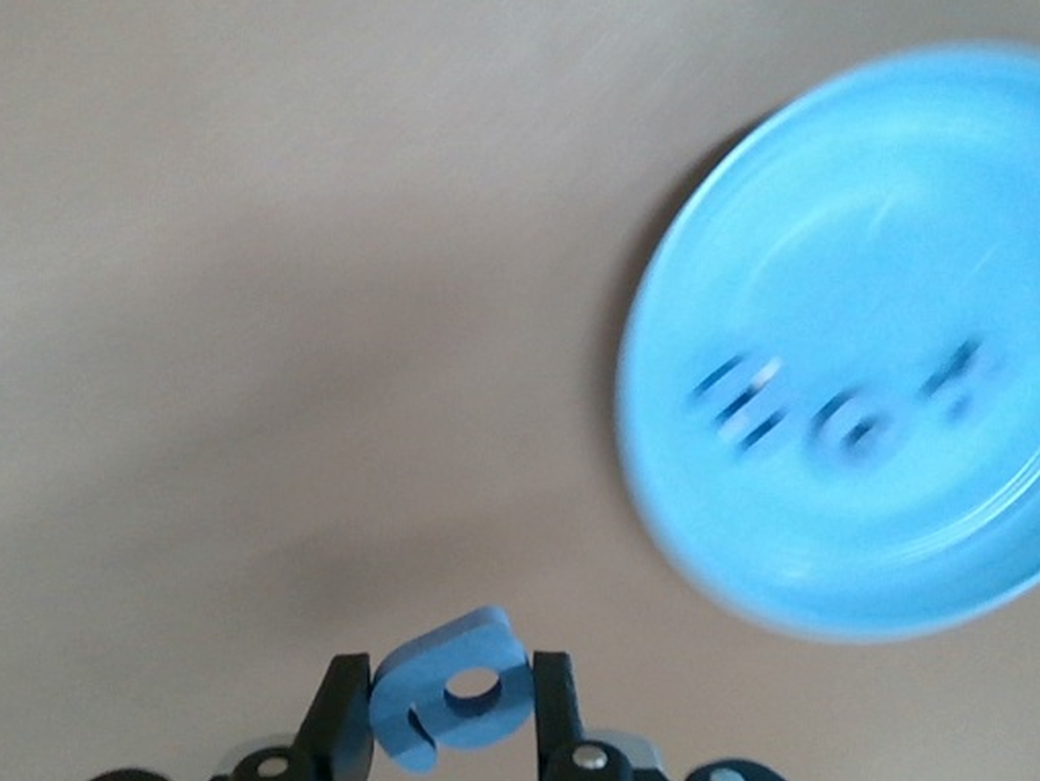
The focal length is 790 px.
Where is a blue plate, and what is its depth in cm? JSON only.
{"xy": [885, 369], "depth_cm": 28.2}
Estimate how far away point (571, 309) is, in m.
0.271
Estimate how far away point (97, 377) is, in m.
0.264
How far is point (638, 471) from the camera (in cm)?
26.3
